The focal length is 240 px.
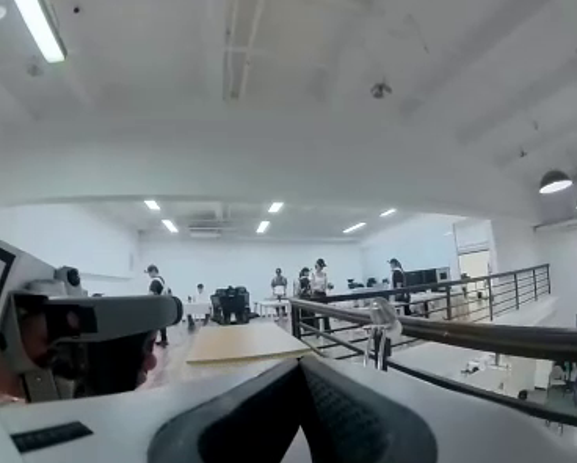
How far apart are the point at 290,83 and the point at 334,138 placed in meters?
0.940

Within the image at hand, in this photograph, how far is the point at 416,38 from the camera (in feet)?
6.894

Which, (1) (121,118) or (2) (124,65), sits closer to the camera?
(2) (124,65)

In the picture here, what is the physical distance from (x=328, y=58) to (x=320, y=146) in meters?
1.105

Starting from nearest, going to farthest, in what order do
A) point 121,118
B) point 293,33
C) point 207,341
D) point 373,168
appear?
point 207,341
point 293,33
point 121,118
point 373,168

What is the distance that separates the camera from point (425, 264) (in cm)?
521.0

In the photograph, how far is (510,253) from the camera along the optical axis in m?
4.114

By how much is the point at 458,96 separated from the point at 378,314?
4.023 m

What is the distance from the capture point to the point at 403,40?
7.043 ft

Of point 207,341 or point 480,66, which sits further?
point 480,66

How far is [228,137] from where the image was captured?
2.770m

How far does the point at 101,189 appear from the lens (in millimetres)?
2280

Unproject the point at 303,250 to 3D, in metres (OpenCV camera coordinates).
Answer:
(0.365, 0.462, 5.783)

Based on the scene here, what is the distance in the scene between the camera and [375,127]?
3.380 metres

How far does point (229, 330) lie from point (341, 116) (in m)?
3.173

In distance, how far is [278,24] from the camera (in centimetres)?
201.5

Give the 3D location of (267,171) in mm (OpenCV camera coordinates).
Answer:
(-257, -720, 2819)

